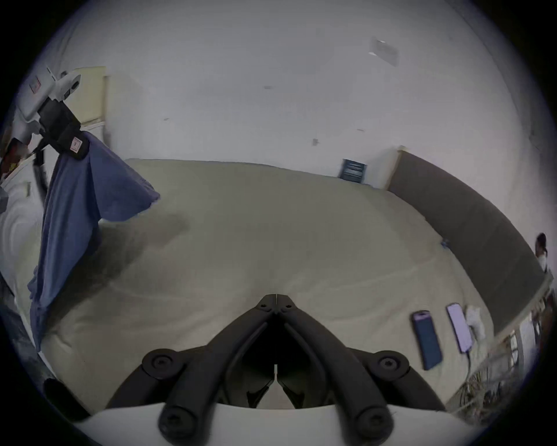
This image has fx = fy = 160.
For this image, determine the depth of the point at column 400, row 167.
848 millimeters
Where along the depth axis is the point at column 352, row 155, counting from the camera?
955 millimeters
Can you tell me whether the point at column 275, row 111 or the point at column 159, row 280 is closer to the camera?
The point at column 159, row 280
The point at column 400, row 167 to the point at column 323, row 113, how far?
604 millimeters
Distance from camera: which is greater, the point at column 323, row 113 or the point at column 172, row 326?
The point at column 323, row 113
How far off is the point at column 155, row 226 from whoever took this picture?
361 millimeters
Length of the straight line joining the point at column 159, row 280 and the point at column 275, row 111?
959 millimeters
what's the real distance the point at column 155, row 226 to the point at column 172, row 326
275 millimeters
